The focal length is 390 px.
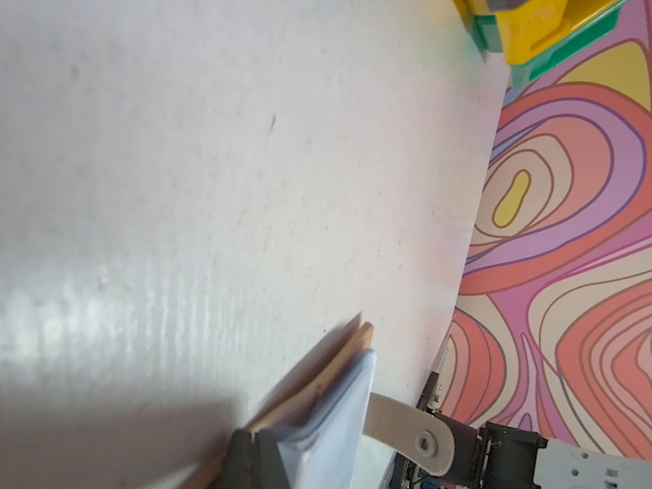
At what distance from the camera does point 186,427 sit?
0.076 m

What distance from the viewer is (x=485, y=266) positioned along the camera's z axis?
76.4 centimetres

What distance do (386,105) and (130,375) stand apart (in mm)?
119

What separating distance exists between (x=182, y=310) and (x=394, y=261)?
16.1 cm

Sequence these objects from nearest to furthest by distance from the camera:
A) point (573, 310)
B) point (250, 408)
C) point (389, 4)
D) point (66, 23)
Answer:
1. point (66, 23)
2. point (250, 408)
3. point (389, 4)
4. point (573, 310)

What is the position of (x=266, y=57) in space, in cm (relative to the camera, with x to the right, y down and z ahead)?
(-1.1, -3.3, 7.1)

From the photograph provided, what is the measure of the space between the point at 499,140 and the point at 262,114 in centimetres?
72.6

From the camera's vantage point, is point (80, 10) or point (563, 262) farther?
point (563, 262)

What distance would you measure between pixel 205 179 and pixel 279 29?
0.103 ft

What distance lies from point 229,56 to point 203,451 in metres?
0.076

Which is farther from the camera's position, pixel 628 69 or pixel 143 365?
pixel 628 69

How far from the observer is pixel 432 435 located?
185 millimetres

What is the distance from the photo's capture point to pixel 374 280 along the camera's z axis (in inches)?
7.36

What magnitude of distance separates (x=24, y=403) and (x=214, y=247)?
3.7 centimetres

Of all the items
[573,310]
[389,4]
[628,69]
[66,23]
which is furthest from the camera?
[573,310]

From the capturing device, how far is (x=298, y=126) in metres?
0.088

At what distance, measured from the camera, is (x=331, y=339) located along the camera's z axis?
0.150 metres

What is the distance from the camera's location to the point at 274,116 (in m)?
0.078

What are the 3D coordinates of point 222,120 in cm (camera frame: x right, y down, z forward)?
(-1.8, -2.0, 6.4)

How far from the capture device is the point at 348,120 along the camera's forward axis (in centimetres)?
11.4

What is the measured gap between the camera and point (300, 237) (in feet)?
0.340

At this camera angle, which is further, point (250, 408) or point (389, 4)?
point (389, 4)

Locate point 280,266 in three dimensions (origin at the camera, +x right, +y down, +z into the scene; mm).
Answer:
(-12, 5, 97)
